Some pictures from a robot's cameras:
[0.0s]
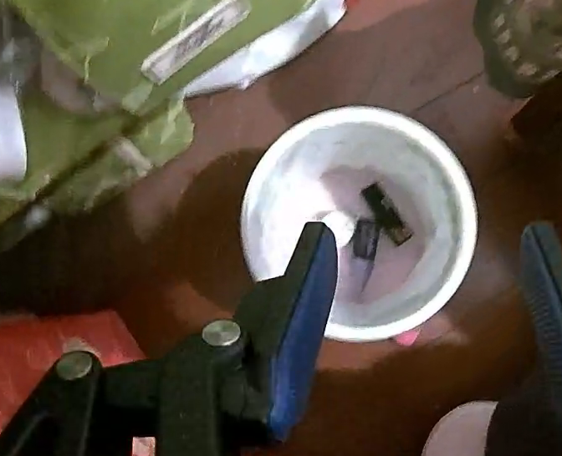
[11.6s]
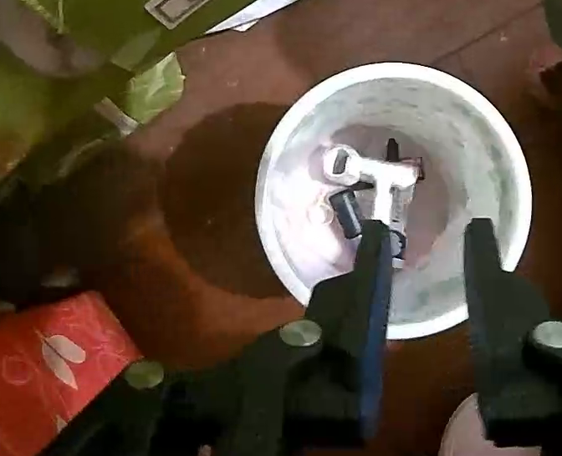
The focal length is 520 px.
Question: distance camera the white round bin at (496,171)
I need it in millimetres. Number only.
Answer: 344

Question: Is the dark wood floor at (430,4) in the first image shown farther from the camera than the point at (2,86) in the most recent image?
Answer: Yes

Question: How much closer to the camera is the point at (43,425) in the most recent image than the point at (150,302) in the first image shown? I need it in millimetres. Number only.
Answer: 309

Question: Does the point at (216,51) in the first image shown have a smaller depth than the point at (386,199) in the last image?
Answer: Yes

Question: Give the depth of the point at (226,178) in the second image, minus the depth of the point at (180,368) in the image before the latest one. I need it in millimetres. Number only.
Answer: 450

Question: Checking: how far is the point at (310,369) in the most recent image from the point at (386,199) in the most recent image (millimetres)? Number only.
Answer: 407

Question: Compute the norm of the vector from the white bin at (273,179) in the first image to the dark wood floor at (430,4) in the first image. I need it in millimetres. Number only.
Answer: 353

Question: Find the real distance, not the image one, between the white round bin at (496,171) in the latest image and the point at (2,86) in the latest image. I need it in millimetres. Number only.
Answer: 316

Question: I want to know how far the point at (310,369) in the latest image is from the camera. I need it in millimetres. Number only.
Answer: 83

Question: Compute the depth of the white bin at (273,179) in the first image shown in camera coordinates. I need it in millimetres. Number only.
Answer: 437

